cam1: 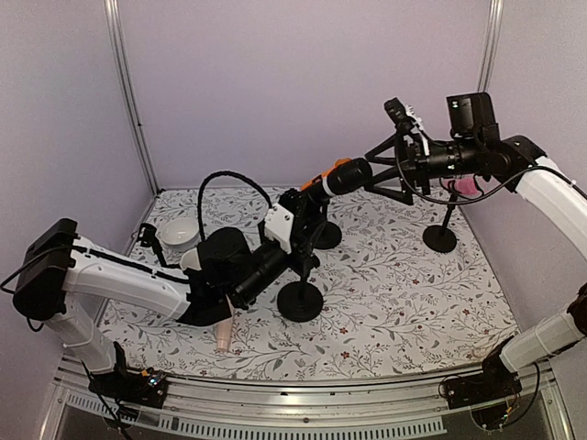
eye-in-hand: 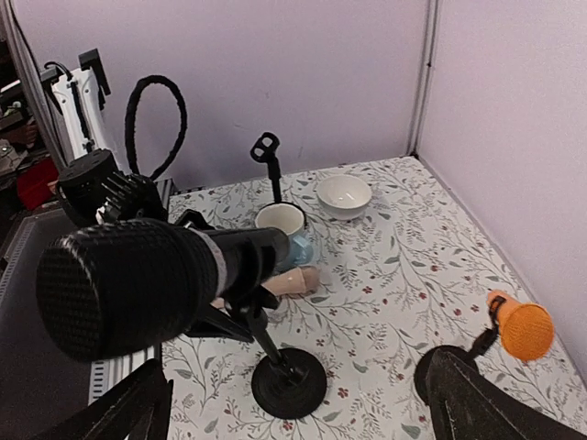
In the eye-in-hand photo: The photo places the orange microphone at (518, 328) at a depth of 0.197 metres.
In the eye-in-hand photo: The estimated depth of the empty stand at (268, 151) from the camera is 0.546 metres.
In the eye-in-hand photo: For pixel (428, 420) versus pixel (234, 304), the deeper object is pixel (428, 420).
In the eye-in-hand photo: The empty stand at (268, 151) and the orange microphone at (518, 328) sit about 0.465 metres from each other.
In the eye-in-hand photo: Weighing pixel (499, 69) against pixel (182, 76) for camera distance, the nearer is pixel (499, 69).
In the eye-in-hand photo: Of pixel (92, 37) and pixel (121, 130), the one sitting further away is pixel (121, 130).
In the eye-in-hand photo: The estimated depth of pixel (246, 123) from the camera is 0.779 metres.
